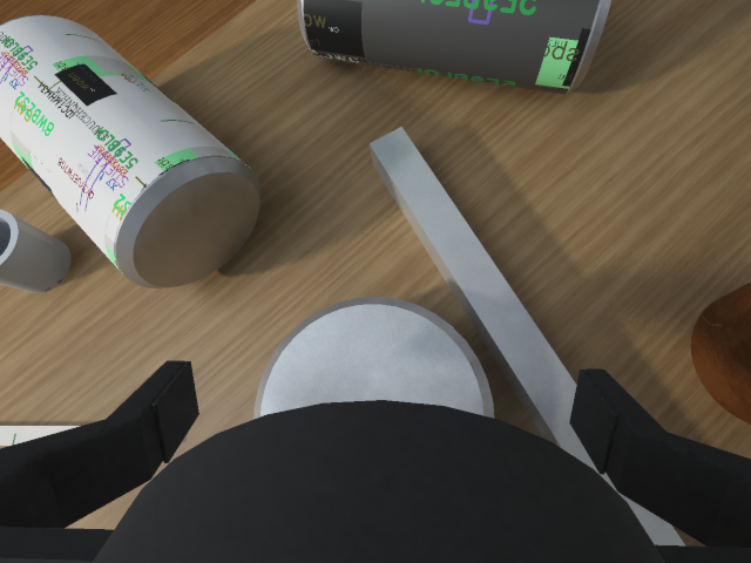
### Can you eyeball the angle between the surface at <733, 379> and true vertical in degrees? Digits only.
3

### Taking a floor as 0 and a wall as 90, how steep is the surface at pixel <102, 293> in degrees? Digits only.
0

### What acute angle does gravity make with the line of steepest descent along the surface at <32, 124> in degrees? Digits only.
63

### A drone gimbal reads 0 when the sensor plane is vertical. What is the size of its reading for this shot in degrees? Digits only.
71

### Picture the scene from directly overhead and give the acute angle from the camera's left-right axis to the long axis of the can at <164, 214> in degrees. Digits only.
43

